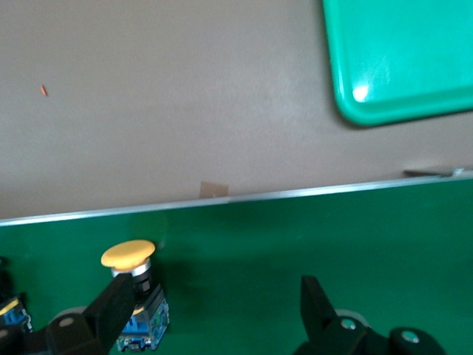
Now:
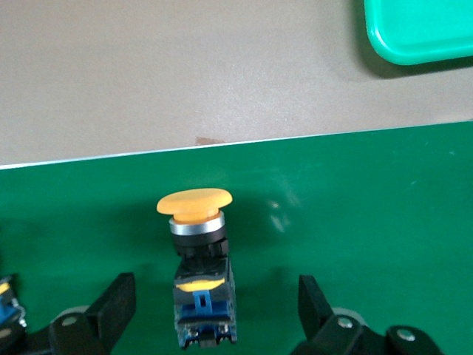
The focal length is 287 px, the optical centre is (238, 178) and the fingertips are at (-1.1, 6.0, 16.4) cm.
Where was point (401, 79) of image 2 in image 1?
[369, 131]
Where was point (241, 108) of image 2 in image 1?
[237, 158]
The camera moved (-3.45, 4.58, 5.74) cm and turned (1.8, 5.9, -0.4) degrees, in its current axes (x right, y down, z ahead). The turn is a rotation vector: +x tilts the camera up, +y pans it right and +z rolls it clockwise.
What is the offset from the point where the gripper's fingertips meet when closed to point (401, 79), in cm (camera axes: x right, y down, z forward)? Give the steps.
Match in image 1: (369, 131)
Lens distortion: small
With the camera's turn undone = (369, 131) rotated by (-1.8, -5.9, 0.4) degrees = (335, 143)
Shift in x = 335 - 401 = -66 px
Pixels from centre = 335 - 238 = 97 px
Depth = (focal length * move right - pixels from centre * move ahead) / shift = (287 * (-3.45) - 97 * 5.74) / (-66) = (-990.15 - 556.78) / (-66) = -1546.93 / (-66) = 23.4 cm
Right of the camera ~ 13.4 cm
Down from the camera ~ -8.2 cm
From the fingertips = (right, down, depth) - fingertips = (13.4, -8.2, 23.4) - (-1.1, 6.0, 16.4) = (14.5, -14.2, 7.0) cm
Between the fingers? no
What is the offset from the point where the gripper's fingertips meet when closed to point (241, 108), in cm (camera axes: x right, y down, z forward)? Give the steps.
Match in image 1: (237, 158)
Lens distortion: small
With the camera's turn undone = (237, 158) rotated by (-1.8, -5.9, 0.4) degrees = (207, 167)
Shift in y = 167 - 108 = 59 px
Pixels from centre = 167 - 178 = -11 px
Depth = (focal length * move down - pixels from centre * move ahead) / shift = (287 * 4.58 - (-11) * 5.74) / 59 = (1314.46 - (-63.14)) / 59 = 1377.6 / 59 = 23.3 cm
Right of the camera = (x - centre x) * depth / focal length = (241 - 238) * 23.3 / 287 = 0.2 cm
Down from the camera = (y - centre y) * depth / focal length = (108 - 178) * 23.3 / 287 = -5.7 cm
From the fingertips = (right, down, depth) - fingertips = (0.2, -5.7, 23.3) - (-1.1, 6.0, 16.4) = (1.3, -11.7, 6.9) cm
Between the fingers? no
